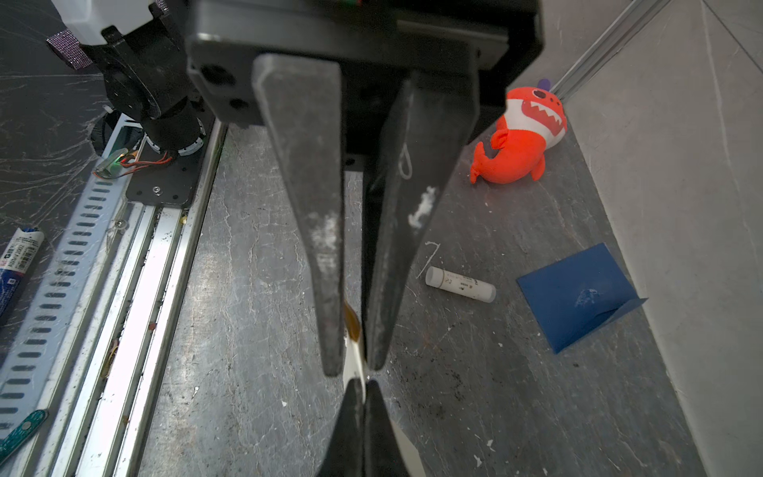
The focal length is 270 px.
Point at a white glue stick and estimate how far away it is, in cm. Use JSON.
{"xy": [460, 284], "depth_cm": 36.8}
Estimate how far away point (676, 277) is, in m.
0.44
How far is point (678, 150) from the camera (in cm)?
45.5
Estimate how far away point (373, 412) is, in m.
0.07
